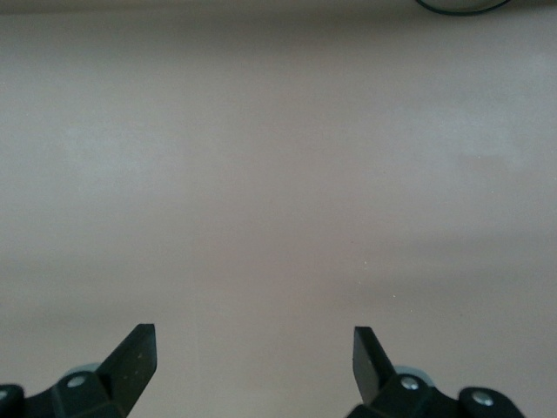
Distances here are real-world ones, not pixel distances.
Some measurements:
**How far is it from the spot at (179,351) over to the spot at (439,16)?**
72.1 cm

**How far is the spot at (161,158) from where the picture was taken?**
56.8 cm or so.

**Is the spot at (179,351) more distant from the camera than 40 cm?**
Yes

